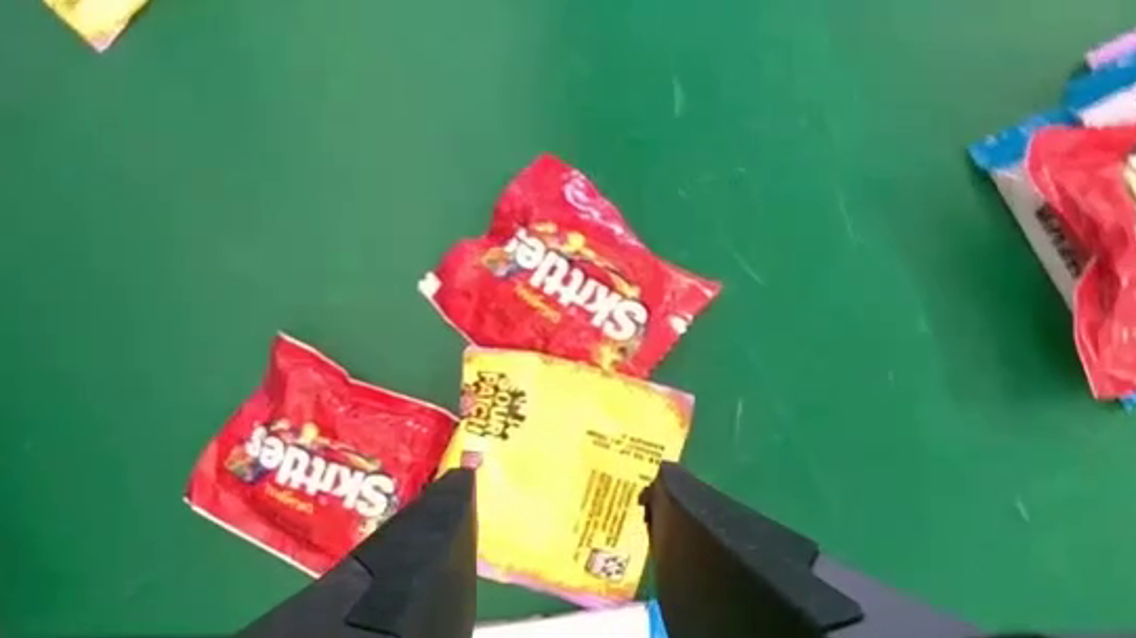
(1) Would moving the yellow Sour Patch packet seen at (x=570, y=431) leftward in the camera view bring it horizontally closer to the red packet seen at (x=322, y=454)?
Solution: Yes
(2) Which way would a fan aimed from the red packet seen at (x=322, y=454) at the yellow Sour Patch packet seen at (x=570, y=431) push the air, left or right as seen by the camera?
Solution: Right
